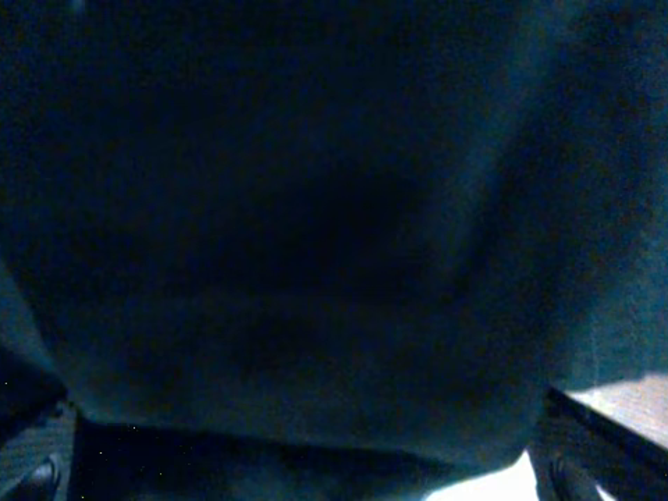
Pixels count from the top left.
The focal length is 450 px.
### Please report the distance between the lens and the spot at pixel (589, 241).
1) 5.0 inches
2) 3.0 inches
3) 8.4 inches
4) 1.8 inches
1)

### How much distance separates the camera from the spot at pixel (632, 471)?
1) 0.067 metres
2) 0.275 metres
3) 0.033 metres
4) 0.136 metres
1)

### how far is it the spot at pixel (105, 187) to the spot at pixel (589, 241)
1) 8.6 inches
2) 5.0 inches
2)

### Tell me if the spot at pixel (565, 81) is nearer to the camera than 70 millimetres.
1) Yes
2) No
2)

